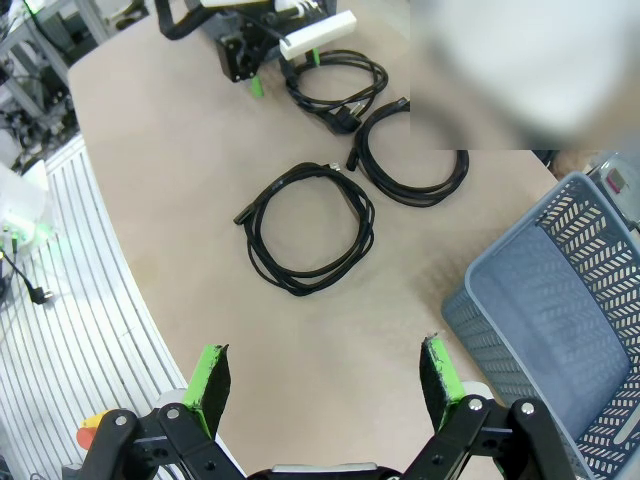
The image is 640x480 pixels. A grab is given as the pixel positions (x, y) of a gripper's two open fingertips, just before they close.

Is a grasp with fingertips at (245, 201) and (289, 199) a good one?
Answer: No

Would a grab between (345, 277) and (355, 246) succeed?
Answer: No

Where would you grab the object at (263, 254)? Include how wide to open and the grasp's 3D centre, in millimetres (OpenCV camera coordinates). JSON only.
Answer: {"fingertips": [[337, 250], [363, 272]], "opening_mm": 42, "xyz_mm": [36, 17, 438]}

